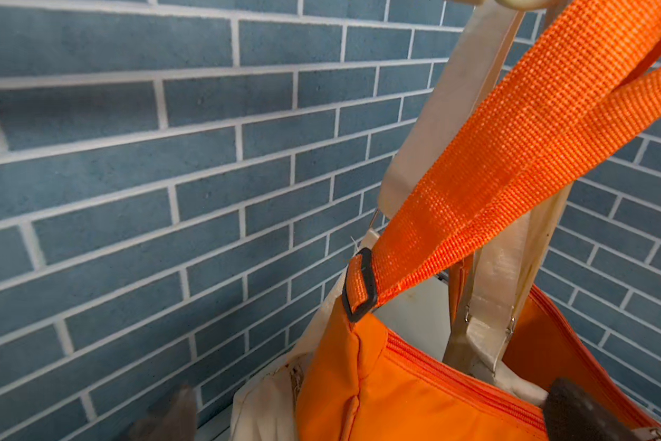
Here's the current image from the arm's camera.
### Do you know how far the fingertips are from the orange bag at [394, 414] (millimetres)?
166 mm

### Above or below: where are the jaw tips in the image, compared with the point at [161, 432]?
above

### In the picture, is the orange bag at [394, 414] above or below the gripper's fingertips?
below

